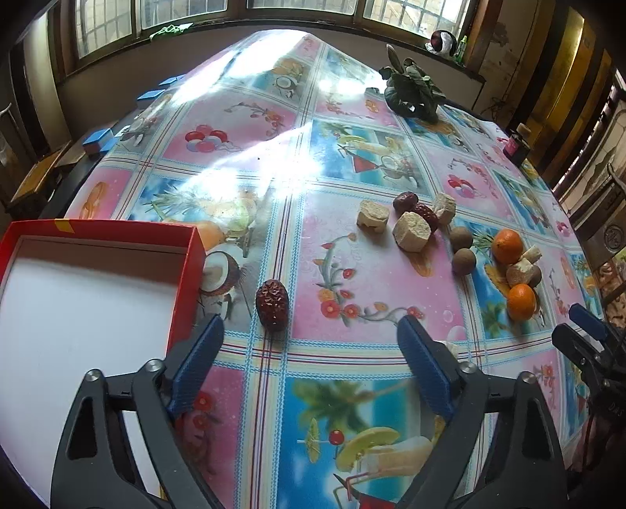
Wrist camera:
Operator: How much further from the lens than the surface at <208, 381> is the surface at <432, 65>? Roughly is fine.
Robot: 72 cm
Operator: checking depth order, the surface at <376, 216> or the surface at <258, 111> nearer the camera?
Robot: the surface at <376, 216>
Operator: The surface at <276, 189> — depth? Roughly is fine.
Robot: 20 cm
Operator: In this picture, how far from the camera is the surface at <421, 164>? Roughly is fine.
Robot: 25 cm
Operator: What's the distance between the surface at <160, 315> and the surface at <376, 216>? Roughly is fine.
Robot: 16 cm
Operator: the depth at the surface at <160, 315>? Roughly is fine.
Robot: 12 cm
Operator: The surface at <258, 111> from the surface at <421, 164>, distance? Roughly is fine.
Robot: 20 cm
